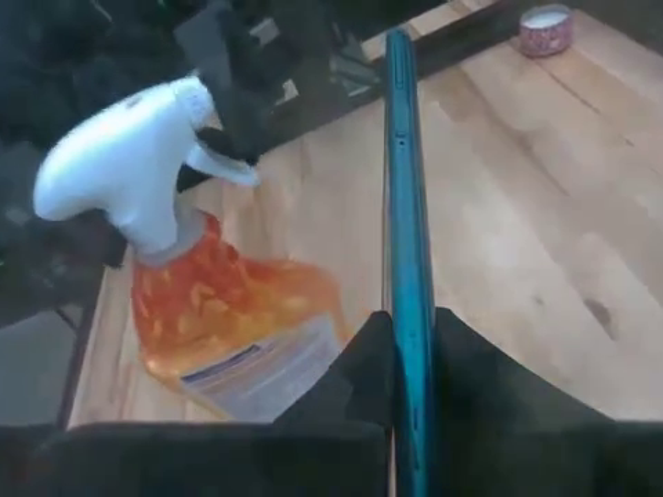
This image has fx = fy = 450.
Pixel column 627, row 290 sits 32 centimeters from the camera.
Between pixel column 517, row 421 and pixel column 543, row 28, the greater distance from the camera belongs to pixel column 543, row 28.
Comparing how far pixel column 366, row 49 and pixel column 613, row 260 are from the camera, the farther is pixel column 366, row 49.
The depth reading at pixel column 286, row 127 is 65 centimeters.
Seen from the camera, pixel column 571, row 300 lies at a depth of 34 centimeters.
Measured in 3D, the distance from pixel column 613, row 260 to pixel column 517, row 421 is 35 centimeters.
